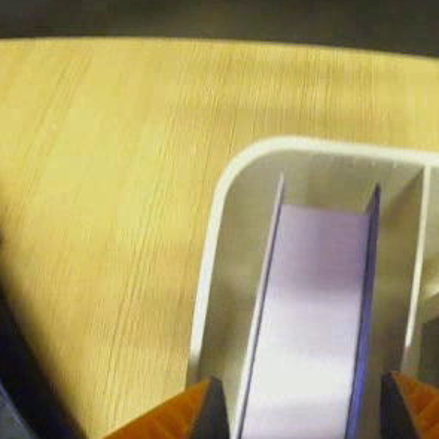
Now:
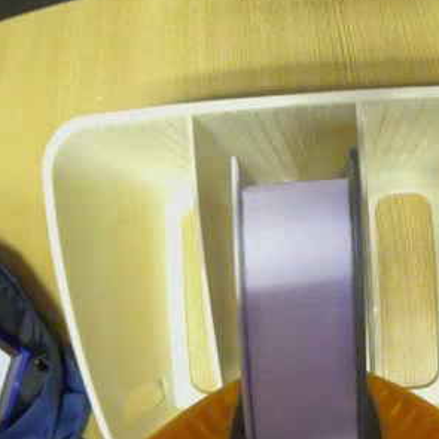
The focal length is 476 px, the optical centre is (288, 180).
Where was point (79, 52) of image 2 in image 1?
[178, 97]
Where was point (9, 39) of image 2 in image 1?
[93, 61]
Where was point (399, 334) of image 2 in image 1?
out of view
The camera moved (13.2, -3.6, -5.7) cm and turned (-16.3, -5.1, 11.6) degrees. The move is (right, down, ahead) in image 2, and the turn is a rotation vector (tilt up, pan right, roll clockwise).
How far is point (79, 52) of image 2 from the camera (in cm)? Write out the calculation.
Same point in image 1: (178, 97)
Lens distortion: too large to triangulate
Depth by eye ≈ 47.0 cm
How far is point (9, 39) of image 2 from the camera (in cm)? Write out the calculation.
Same point in image 1: (93, 61)
Lens distortion: too large to triangulate
Depth by eye ≈ 48.4 cm
